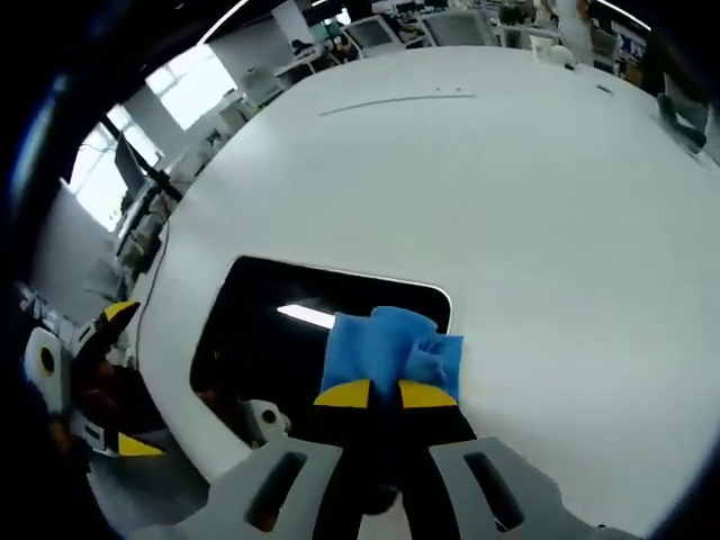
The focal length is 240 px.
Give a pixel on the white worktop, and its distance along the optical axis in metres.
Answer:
(473, 191), 0.179 metres

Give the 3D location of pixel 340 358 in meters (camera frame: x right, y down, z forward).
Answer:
(-0.019, 0.046, 0.125)

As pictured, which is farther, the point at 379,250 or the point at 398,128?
the point at 398,128

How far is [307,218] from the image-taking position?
22.7 centimetres

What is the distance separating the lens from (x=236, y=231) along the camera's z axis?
268 millimetres

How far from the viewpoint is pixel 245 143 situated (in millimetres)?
484

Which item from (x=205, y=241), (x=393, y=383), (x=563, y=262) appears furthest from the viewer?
(x=205, y=241)

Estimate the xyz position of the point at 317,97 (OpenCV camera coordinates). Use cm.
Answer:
(-14.9, -46.8, 48.1)

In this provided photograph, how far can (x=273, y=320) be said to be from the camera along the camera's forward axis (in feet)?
0.58

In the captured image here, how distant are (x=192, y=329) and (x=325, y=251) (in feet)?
0.63

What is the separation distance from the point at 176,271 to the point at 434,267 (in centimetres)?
40.3

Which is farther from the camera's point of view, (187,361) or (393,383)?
(187,361)

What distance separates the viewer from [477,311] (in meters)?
0.14

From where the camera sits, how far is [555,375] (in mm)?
101

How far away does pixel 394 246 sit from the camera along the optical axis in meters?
0.18

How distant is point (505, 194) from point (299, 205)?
205mm

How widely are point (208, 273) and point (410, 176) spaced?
0.27m

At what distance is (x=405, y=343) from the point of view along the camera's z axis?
0.368 ft

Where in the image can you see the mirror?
(264,326)
